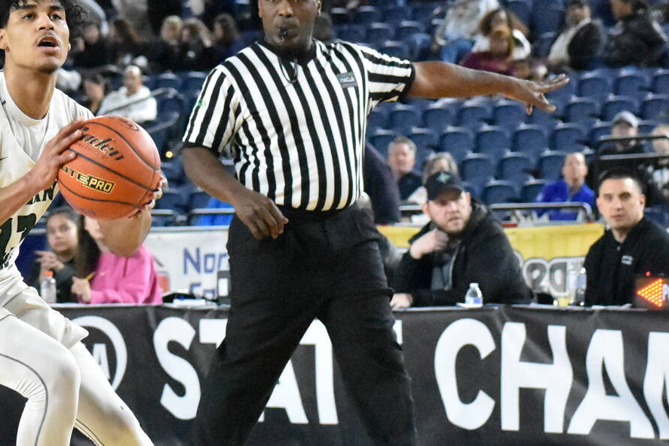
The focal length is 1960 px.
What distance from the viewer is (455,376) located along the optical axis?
952 centimetres

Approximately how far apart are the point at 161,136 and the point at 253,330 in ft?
34.0

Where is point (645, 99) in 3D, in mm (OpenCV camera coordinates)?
(2440, -965, 15483)

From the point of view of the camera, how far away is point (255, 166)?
6711 millimetres

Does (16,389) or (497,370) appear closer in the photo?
(16,389)

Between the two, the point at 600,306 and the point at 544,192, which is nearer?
the point at 600,306

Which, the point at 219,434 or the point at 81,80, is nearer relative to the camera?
the point at 219,434

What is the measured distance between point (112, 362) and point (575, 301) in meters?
2.62

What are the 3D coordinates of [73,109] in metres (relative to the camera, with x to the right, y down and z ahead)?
(-0.74, -0.32, 5.56)

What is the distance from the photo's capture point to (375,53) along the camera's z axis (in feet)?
22.7

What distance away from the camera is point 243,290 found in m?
6.75

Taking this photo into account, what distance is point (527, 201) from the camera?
47.3 feet

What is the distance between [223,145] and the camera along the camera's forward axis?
6.79 metres

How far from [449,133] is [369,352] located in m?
9.48

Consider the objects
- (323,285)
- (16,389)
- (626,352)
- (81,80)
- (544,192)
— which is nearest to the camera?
(16,389)

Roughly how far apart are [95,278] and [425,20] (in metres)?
7.76

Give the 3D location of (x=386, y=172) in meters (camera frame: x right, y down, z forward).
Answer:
(0.28, -0.27, 10.51)

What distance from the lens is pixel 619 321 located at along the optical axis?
908 centimetres

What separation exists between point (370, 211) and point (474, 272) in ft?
10.8

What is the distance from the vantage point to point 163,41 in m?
18.7

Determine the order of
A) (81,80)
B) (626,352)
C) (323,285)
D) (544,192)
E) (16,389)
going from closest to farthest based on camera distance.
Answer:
(16,389) → (323,285) → (626,352) → (544,192) → (81,80)

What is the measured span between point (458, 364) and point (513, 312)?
0.39 metres

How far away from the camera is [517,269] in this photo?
1016 cm
